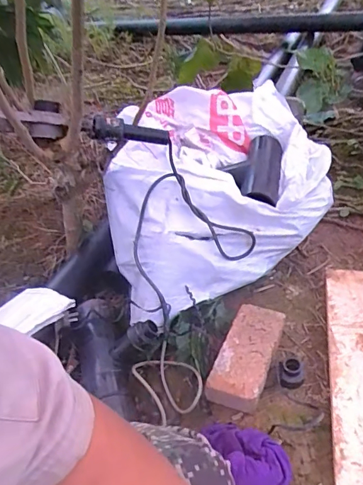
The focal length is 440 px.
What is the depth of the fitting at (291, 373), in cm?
92.7
